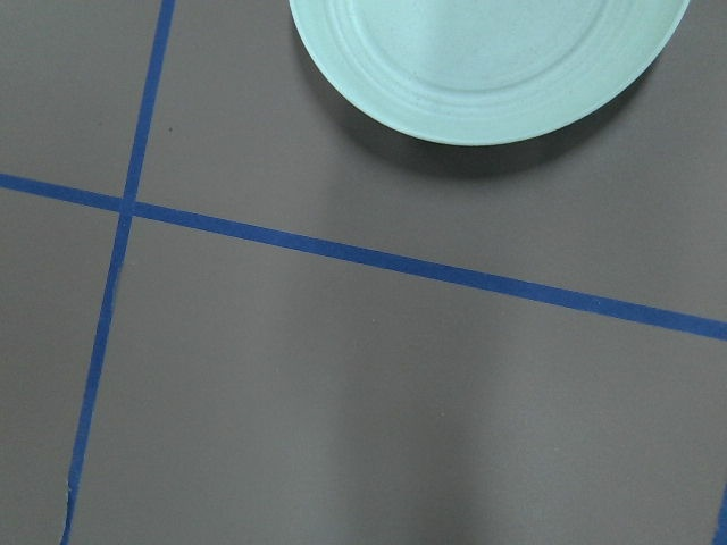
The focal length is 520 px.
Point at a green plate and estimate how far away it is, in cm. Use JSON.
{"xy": [466, 73], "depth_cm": 31.6}
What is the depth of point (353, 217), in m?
0.34
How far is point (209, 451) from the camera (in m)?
0.35
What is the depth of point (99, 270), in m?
0.37
